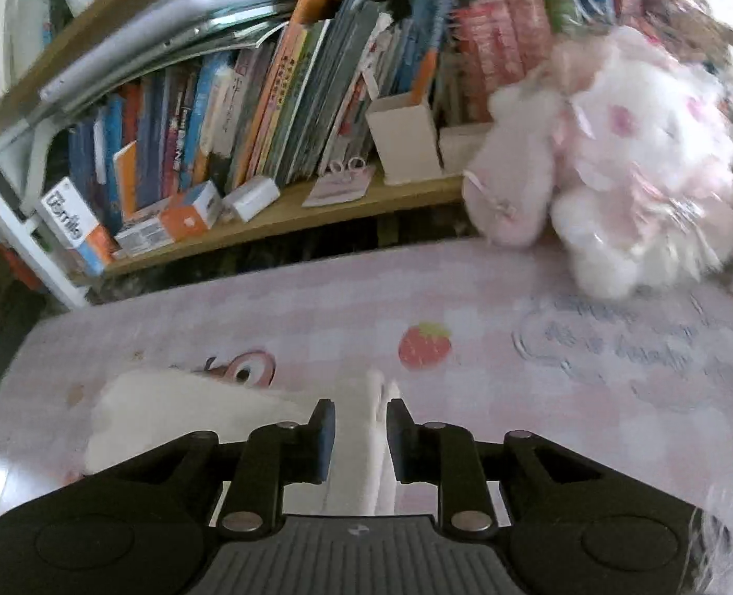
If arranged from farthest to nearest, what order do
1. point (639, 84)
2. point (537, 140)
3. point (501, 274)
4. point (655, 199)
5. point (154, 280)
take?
point (154, 280)
point (501, 274)
point (537, 140)
point (655, 199)
point (639, 84)

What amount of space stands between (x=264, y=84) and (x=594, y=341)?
14.48 inches

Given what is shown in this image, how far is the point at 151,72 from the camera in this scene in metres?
0.327

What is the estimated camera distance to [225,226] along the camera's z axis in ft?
1.342

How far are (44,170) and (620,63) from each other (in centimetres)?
63.5

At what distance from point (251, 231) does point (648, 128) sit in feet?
1.187

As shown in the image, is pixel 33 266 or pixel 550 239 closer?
pixel 550 239

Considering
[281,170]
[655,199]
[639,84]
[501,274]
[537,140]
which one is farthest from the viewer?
[281,170]

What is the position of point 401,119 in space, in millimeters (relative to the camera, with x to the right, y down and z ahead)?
(30, -150, 303)

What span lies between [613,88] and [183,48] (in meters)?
0.334

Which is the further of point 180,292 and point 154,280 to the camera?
point 154,280

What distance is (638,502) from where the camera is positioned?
0.051m

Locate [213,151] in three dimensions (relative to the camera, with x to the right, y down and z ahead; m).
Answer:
(-0.175, -0.171, 0.405)

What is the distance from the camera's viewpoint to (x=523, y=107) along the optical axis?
0.776ft

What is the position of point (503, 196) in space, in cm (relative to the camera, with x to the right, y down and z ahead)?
(10.1, -7.5, 26.9)

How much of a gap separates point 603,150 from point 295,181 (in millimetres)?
324

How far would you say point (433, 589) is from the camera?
0.137 feet

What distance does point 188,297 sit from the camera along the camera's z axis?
407 mm

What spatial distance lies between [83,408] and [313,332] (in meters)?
0.290

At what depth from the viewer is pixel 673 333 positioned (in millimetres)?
205

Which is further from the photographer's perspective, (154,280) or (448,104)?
(154,280)

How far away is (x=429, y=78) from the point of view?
26.3cm

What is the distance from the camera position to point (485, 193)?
284mm
